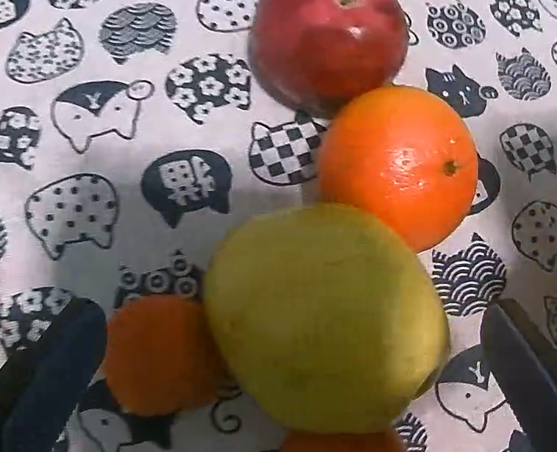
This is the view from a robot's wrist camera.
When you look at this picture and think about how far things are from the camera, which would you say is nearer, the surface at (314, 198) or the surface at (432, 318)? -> the surface at (432, 318)
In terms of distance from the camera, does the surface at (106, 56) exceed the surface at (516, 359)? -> yep
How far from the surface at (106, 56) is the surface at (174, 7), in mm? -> 45 mm
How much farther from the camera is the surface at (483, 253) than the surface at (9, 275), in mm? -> 32 mm
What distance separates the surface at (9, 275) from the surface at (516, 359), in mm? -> 181 mm
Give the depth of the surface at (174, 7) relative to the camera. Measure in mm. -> 211 mm
